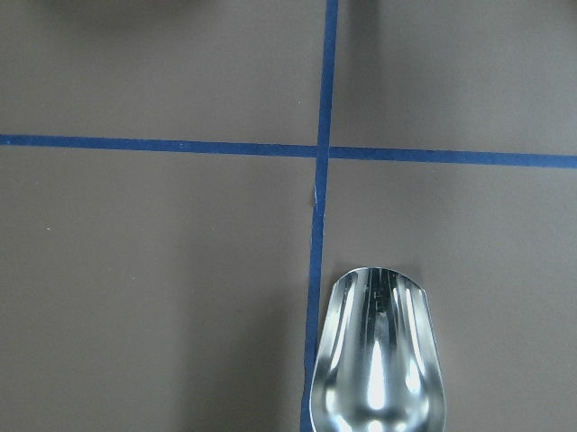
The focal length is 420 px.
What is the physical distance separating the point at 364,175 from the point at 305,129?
64mm

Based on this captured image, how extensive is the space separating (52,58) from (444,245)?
0.382m

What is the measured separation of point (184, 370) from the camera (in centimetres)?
35.8

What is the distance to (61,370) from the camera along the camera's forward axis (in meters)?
0.370

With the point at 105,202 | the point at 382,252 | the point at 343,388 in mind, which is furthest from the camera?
the point at 105,202

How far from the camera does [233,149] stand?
1.176ft

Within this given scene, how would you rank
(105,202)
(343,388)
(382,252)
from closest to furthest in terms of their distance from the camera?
(343,388) → (382,252) → (105,202)

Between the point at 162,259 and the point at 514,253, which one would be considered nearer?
the point at 514,253

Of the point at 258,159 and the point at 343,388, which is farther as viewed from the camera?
the point at 258,159

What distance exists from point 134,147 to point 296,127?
144 mm

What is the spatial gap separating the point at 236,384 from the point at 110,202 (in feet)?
0.633

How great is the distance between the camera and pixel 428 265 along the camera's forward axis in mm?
338

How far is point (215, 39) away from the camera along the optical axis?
1.191ft

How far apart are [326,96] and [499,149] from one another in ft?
0.478

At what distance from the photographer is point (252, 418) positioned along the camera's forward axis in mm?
351

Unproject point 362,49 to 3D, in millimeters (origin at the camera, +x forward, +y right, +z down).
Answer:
(349, 61, -139)

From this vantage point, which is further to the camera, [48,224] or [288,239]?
[48,224]

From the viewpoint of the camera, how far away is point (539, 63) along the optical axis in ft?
1.093

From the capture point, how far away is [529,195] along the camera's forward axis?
0.332 m

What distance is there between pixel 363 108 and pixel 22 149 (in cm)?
30.8

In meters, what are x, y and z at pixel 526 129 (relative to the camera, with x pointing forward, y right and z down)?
(0.333, 0.189, -0.069)

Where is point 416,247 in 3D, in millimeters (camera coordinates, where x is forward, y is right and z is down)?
(340, 104, 27)

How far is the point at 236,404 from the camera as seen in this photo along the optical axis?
35.3 centimetres
